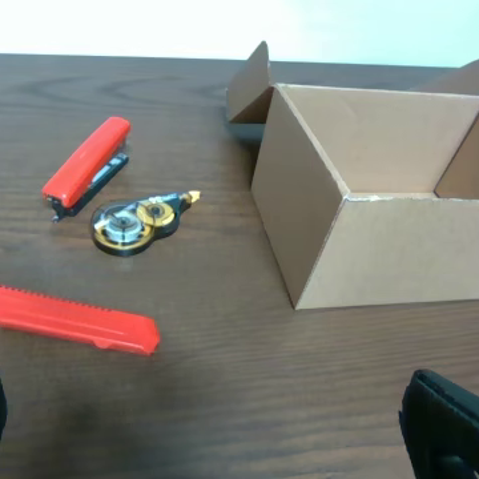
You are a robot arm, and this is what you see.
**Question:** lateral offset of the box seen at (x=426, y=205) from the gripper fingers in cm?
**Answer:** The sideways correction needed to align the end effector with the box seen at (x=426, y=205) is 12.5 centimetres to the right.

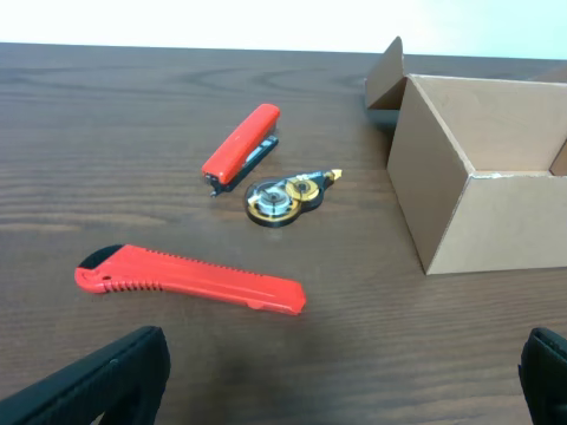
**Question:** lateral offset of the box seen at (x=542, y=182) from the gripper fingers in cm?
**Answer:** The sideways correction needed to align the end effector with the box seen at (x=542, y=182) is 12.5 centimetres to the right.

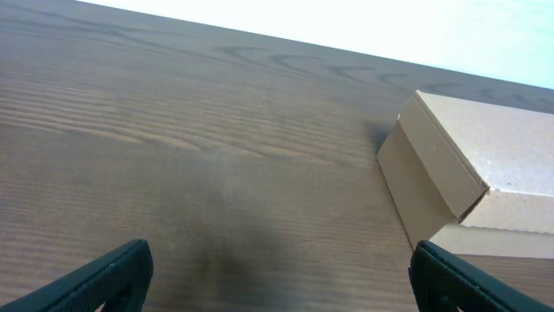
**Question:** lateral offset of the box seen at (x=466, y=152) from the gripper fingers in cm?
**Answer:** The sideways correction needed to align the end effector with the box seen at (x=466, y=152) is 15.0 centimetres to the right.

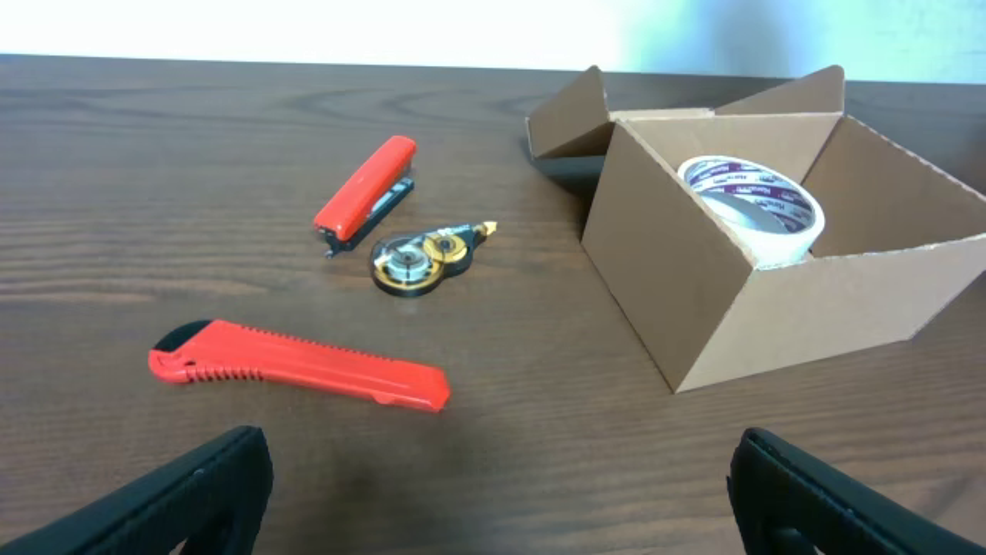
**Question:** lateral offset of the box seen at (x=731, y=318) from the gripper fingers in cm?
**Answer:** The sideways correction needed to align the end effector with the box seen at (x=731, y=318) is 11.2 centimetres to the right.

